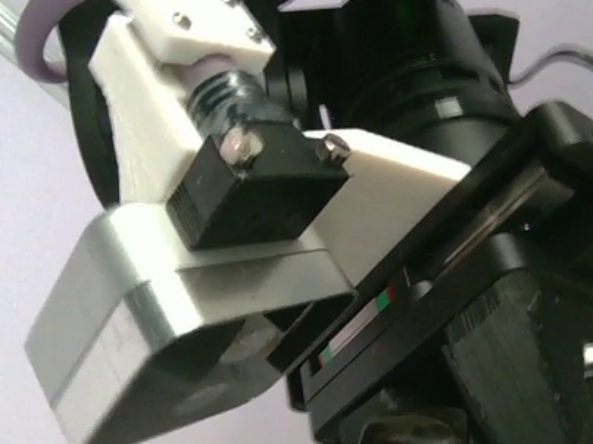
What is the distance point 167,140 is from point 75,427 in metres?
0.049

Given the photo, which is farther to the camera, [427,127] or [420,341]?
[427,127]

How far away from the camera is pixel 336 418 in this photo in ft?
0.470

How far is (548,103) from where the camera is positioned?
116 millimetres

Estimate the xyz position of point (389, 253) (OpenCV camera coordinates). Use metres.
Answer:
(0.021, 0.007, 0.142)

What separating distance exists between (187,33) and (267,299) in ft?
0.146

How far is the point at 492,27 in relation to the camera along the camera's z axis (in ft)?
0.674

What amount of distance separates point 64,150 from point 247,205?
622 mm

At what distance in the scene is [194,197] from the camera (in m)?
0.096

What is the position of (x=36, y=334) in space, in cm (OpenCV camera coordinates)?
(-4.3, 1.9, 11.4)

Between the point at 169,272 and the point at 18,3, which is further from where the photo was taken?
the point at 18,3

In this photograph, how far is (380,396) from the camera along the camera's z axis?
0.132m

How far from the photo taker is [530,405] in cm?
10.4

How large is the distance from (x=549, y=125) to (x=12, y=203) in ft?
1.834

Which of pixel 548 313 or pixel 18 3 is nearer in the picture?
pixel 548 313

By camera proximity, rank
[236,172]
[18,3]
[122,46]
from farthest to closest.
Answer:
1. [18,3]
2. [122,46]
3. [236,172]

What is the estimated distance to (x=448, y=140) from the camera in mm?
153

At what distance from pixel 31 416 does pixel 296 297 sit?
0.452 m

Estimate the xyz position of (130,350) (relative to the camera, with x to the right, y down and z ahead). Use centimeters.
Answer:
(-2.3, 1.8, 9.4)

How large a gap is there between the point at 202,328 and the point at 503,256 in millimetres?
57

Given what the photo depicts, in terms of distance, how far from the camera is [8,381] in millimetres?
497

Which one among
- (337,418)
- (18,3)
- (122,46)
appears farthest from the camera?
(18,3)

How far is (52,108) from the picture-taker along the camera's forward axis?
2.296 ft
